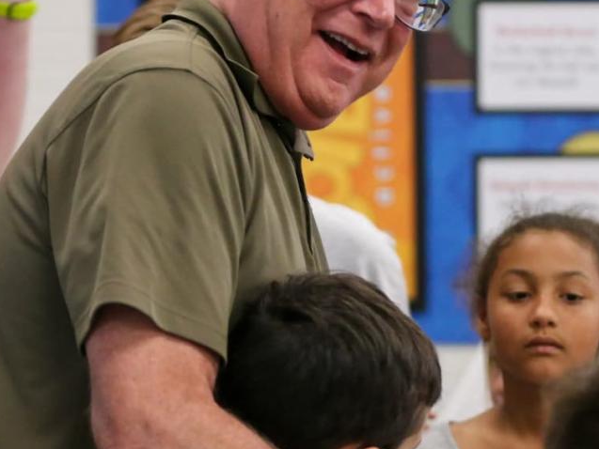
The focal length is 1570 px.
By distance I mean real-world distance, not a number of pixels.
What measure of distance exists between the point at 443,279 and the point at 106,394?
313 centimetres

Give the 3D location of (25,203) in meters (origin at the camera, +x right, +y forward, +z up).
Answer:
(-0.26, 1.47, 0.02)

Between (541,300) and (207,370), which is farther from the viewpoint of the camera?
(541,300)

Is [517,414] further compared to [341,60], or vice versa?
[517,414]

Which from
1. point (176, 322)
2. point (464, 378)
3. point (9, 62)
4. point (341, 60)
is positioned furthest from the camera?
point (464, 378)

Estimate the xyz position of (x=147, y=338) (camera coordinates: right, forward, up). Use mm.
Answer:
(-127, 1304, -95)

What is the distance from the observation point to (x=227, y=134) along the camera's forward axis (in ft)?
4.66

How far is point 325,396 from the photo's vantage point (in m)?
1.46

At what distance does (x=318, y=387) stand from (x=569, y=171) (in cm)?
307

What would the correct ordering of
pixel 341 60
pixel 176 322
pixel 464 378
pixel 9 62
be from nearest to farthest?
1. pixel 176 322
2. pixel 341 60
3. pixel 9 62
4. pixel 464 378

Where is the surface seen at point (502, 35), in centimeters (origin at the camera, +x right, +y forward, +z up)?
(57, 444, 53)

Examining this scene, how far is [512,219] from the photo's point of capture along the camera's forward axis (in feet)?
9.32

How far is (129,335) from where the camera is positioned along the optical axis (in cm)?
131

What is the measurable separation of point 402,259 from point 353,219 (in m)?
1.81

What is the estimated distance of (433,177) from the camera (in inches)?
173

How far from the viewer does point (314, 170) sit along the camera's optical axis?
437 cm

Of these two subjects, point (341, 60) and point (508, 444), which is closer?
point (341, 60)

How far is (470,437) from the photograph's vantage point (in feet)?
8.18

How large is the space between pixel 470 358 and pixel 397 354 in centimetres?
291

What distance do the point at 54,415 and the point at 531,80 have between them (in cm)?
317

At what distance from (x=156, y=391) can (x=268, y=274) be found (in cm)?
23

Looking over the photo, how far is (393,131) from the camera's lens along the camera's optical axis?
14.4 feet

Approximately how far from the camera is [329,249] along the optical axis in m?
2.48
